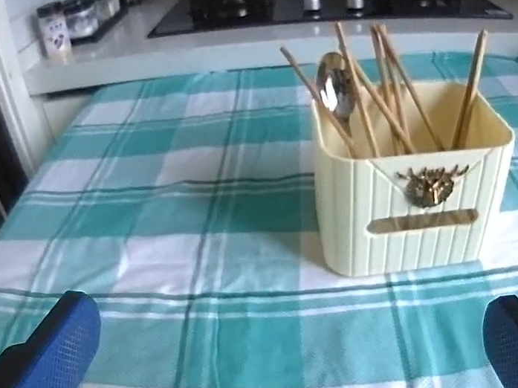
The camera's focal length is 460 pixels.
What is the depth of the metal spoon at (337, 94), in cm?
42.2
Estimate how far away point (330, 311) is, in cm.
36.9
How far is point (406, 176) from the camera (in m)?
0.338
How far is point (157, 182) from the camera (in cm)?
54.2
